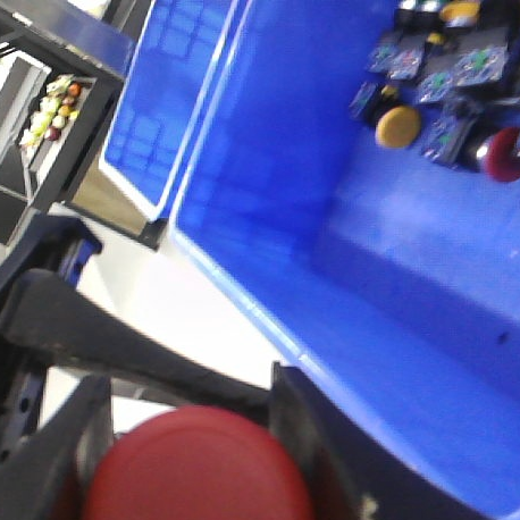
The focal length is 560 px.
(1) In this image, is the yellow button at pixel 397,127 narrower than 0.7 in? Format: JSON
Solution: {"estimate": false}
